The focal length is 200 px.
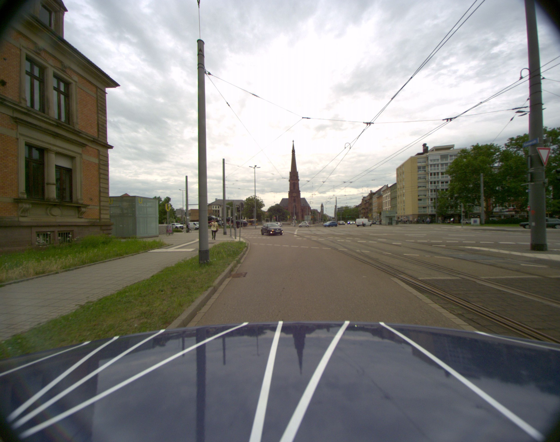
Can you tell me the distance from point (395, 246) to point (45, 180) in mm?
18721

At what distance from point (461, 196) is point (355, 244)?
60586 millimetres

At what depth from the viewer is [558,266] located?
6.01 metres

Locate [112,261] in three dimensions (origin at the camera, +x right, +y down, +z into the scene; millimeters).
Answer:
(-6630, 1487, 7730)

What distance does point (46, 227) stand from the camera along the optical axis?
9463 mm

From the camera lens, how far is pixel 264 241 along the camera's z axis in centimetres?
1668

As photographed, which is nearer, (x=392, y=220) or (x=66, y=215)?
(x=66, y=215)

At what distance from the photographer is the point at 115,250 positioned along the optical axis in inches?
356

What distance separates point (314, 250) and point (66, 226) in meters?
13.1

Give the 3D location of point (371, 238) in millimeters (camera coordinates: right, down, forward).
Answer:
(7343, 1242, 15973)

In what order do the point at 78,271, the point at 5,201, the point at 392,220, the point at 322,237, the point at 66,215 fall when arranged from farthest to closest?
the point at 392,220, the point at 322,237, the point at 66,215, the point at 5,201, the point at 78,271

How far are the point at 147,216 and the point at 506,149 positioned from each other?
77.6 metres

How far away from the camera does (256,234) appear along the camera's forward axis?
1063 inches

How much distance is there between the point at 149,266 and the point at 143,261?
1.22m

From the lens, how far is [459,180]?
47338 mm

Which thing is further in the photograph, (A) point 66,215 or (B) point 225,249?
(A) point 66,215

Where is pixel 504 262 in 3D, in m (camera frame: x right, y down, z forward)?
(7.67, 1.35, 6.76)

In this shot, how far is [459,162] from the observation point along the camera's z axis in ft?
154

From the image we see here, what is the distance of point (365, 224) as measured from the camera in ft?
151

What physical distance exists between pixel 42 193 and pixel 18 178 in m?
1.24

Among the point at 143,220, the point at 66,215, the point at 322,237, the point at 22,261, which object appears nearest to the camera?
the point at 22,261

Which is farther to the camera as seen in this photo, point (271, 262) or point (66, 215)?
point (66, 215)

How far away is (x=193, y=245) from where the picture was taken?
546 inches
